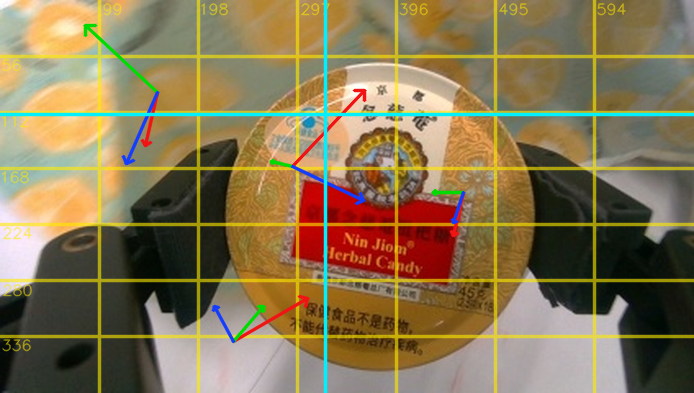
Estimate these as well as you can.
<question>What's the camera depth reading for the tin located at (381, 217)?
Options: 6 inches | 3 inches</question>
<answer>3 inches</answer>
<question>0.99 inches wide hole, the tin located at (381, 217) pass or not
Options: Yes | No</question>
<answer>No</answer>
